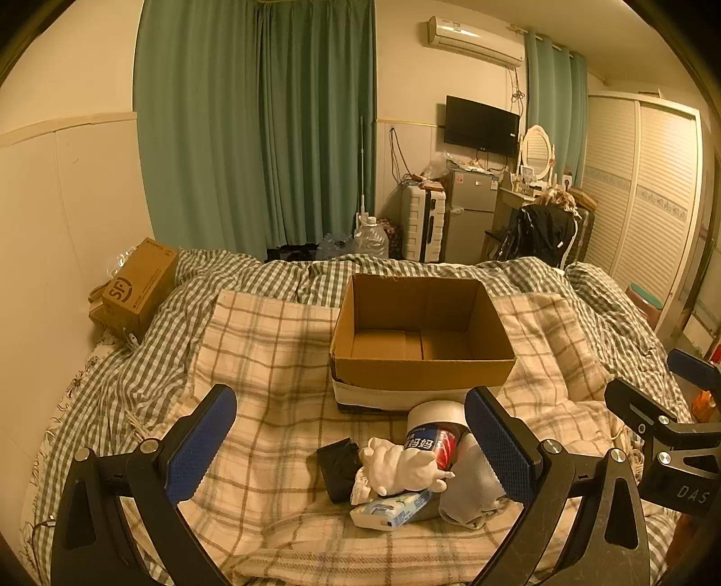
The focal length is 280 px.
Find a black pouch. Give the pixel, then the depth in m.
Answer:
(340, 467), 0.274 m

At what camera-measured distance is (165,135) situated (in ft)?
2.254

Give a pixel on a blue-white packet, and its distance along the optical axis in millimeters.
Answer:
(392, 510), 194 millimeters

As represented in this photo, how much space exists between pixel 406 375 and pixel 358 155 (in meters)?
1.989

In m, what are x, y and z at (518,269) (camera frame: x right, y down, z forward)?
(0.411, -0.096, 0.589)

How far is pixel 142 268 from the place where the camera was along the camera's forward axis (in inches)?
19.67

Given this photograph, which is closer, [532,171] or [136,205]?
[136,205]

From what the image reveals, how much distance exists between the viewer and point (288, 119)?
4.373 ft

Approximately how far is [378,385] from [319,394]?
12.2 cm

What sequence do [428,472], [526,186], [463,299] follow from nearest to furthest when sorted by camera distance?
1. [428,472]
2. [463,299]
3. [526,186]

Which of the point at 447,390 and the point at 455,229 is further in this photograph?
the point at 455,229

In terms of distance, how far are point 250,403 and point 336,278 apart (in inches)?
13.05

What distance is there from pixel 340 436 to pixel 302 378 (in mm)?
115

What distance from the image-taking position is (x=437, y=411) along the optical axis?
28.0cm

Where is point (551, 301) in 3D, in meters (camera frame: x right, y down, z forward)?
(0.398, -0.015, 0.448)

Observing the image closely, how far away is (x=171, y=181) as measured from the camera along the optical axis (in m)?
0.780

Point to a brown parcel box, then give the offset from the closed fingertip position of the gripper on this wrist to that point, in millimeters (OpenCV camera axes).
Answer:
(139, 287), offset (-451, -81, 335)

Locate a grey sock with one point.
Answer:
(473,486)

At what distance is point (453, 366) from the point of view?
26.8 cm

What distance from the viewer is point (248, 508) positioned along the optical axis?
0.804 ft

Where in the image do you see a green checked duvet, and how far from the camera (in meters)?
[279,275], 0.573 meters

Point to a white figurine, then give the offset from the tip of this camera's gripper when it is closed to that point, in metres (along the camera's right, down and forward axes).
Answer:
(399, 467), offset (0.046, 0.115, 0.100)

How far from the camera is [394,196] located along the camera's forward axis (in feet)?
6.699
